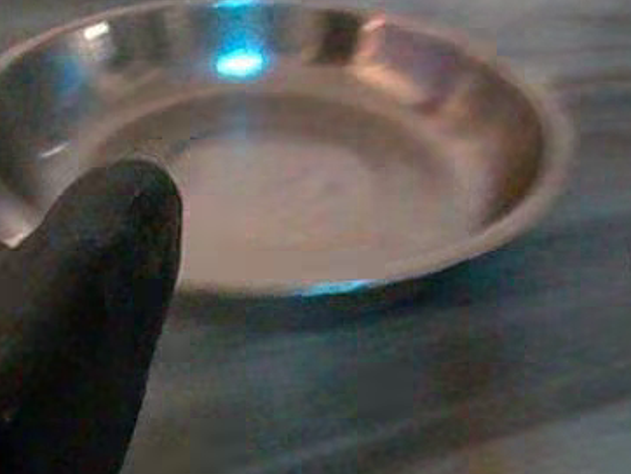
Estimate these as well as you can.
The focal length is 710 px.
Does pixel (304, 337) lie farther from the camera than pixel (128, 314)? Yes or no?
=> Yes
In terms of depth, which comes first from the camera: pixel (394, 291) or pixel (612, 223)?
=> pixel (394, 291)
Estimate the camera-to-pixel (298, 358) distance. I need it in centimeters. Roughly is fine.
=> 16
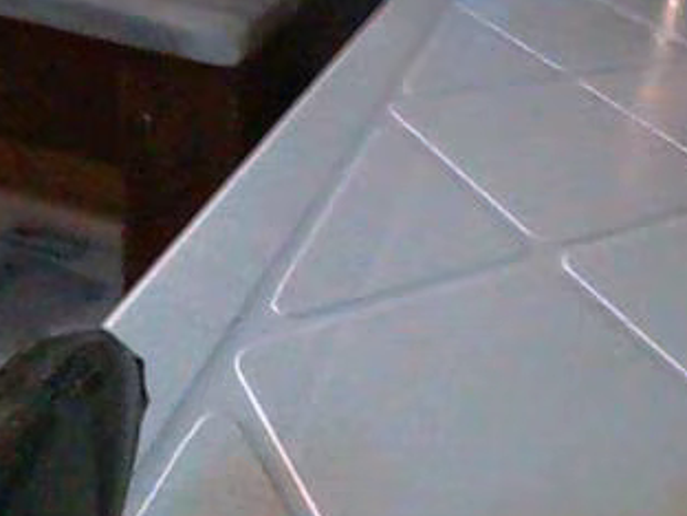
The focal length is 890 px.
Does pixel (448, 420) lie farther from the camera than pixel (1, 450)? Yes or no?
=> Yes
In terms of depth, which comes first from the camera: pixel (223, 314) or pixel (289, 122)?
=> pixel (223, 314)
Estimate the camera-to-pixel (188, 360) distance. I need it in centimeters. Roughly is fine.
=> 20
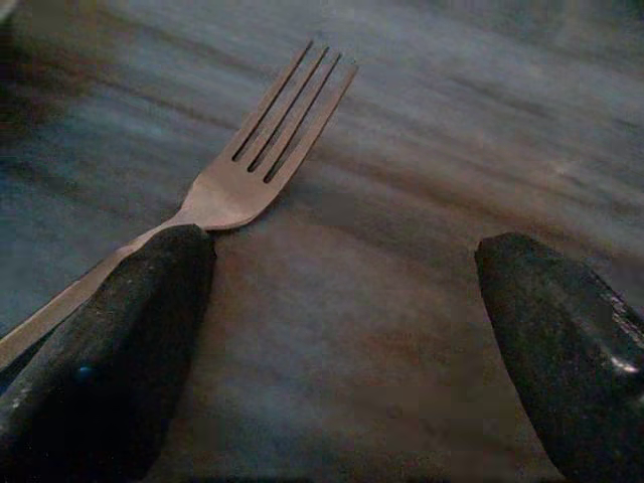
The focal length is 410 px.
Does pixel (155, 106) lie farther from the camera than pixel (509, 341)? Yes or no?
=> Yes
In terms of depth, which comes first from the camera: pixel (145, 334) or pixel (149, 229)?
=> pixel (145, 334)
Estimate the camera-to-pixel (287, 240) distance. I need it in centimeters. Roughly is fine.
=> 10
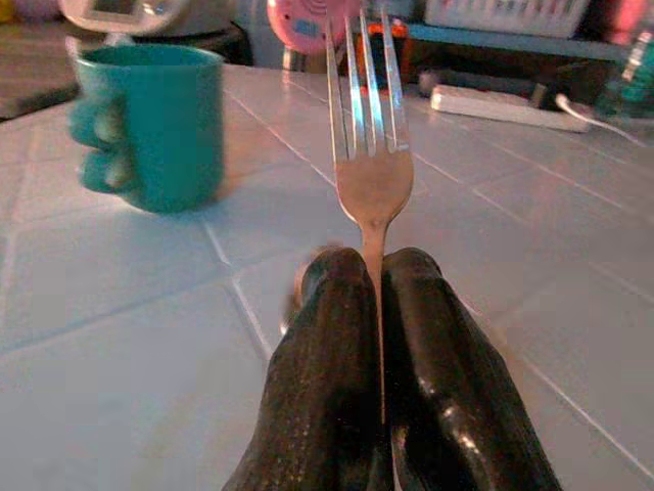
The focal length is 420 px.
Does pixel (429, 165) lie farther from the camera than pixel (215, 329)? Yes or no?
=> Yes
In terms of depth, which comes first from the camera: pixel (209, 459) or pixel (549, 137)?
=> pixel (209, 459)
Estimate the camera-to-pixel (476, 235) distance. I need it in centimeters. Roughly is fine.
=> 26
